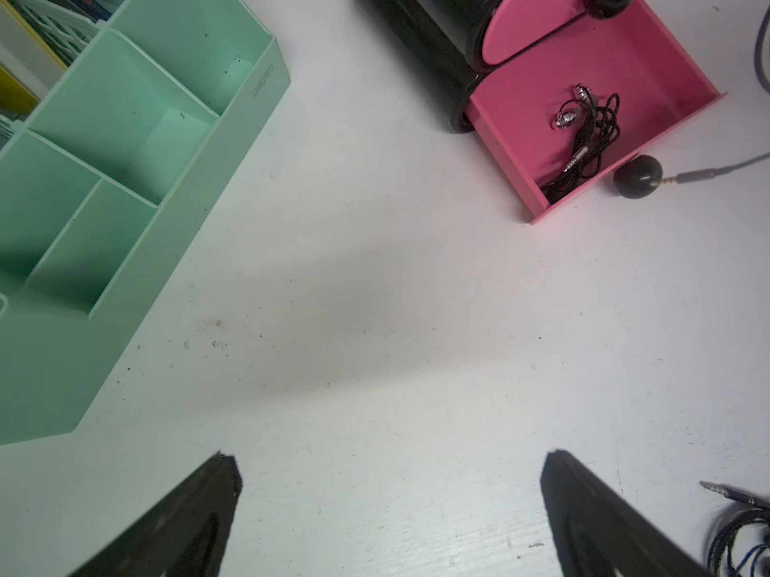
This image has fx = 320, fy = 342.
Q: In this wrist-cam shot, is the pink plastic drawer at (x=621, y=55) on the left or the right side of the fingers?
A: Right.
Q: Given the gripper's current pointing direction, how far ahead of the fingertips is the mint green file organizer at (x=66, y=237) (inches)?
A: 5.1 inches.
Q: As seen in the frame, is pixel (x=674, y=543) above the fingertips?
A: No.
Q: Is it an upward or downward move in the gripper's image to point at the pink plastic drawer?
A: Up.
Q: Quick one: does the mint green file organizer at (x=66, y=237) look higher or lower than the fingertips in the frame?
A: Higher.
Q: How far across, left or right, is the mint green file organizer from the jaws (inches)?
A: Left: 8.0 inches.
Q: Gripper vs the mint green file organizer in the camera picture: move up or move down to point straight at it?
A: Up.
